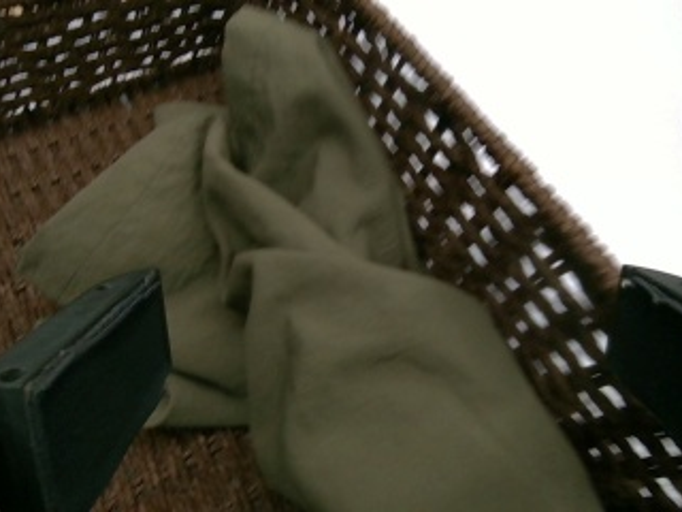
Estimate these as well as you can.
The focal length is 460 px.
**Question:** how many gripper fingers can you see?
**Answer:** there are two gripper fingers in view.

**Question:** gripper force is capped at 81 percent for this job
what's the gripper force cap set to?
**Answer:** 81 percent

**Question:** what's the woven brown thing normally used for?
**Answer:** holding or storing things

**Question:** What's the z-distance of the olive cloth at (356, 353) from the camera (cm)? Digits only.
**Answer:** 13.2

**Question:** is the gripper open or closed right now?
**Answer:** open

